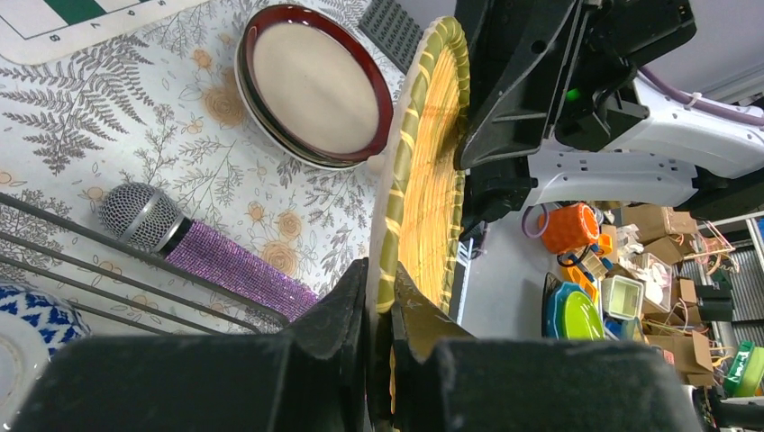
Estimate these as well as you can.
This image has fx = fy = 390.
compared to the patterned bowl at [40, 323], is the dish rack at [271, 321] closer to or farther from the camera? -> farther
In this frame, does nudging the dish rack at [271, 321] right put more distance between it and the gripper? Reply YES or NO. -> NO
With the patterned bowl at [40, 323] as the goal, is the required motion of the dish rack at [271, 321] to the left or to the right in the image? -> left
